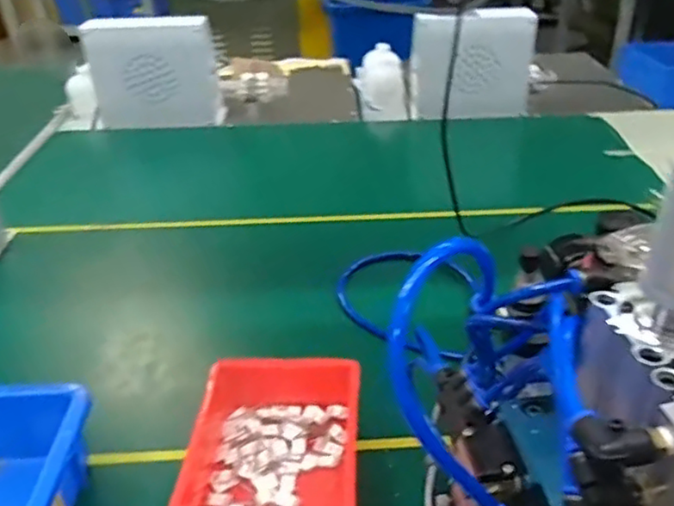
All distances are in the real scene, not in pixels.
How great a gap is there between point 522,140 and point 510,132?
0.097ft

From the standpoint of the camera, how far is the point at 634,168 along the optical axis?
1035 mm

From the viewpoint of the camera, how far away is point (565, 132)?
113.4 centimetres

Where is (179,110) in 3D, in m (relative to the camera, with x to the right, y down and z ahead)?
(-0.297, -0.270, 1.223)

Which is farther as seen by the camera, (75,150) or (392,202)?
(392,202)

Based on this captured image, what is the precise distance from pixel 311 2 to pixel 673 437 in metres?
2.46

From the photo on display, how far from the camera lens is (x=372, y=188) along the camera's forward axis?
4.173ft

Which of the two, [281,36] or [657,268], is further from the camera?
[281,36]

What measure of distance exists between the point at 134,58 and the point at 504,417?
102.9cm

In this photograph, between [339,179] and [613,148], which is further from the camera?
[339,179]

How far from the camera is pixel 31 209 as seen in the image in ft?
3.37

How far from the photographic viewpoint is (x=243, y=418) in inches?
22.96

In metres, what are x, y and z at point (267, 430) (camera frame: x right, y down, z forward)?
(-0.061, 0.156, 0.567)

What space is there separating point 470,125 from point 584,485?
1.05 metres

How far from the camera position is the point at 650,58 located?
2.46 m

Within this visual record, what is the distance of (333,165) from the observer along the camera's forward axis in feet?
4.14

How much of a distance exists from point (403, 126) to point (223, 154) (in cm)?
34.8

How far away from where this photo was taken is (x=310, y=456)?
0.55 metres

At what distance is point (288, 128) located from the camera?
49.02 inches

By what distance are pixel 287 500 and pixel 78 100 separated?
3.321 ft

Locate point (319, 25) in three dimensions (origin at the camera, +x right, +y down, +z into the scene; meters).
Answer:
(-0.064, -0.876, 2.462)

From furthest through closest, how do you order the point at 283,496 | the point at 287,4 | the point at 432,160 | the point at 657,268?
the point at 287,4 > the point at 432,160 > the point at 283,496 > the point at 657,268

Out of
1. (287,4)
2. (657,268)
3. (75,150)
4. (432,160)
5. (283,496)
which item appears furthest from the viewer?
(287,4)
